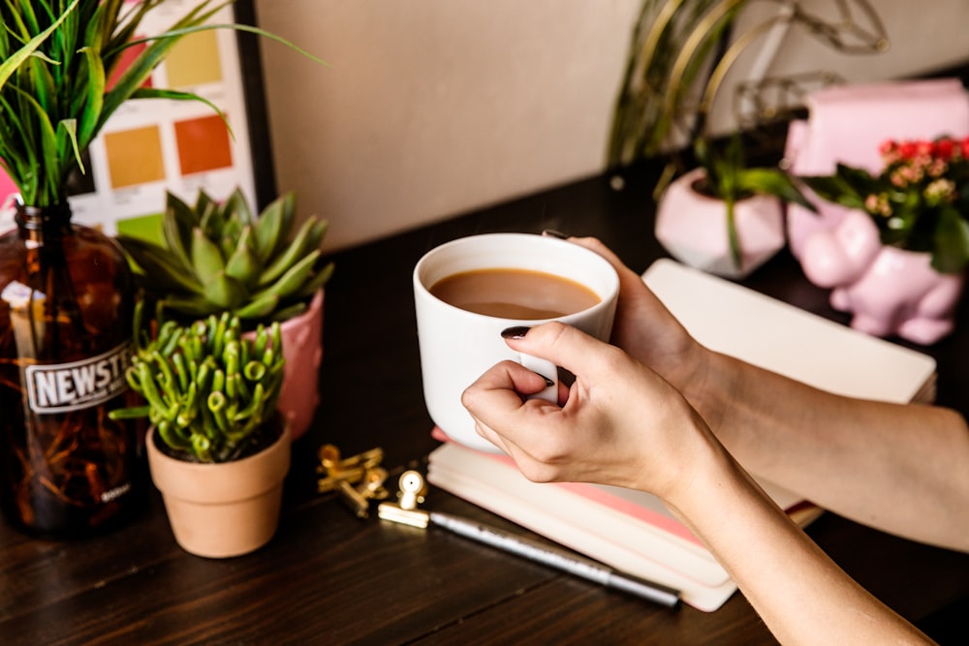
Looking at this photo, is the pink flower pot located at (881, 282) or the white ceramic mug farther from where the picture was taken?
The pink flower pot.
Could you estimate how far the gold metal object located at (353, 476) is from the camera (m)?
~0.737 m.
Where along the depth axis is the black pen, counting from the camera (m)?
~0.695 m.
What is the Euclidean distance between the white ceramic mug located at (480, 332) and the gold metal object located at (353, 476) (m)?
~0.158 m.
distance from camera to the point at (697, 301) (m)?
~0.855 m.
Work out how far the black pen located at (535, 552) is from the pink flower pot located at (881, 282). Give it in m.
~0.276 m.
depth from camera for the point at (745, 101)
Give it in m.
~1.146 m.
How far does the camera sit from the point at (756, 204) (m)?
~0.917 m.
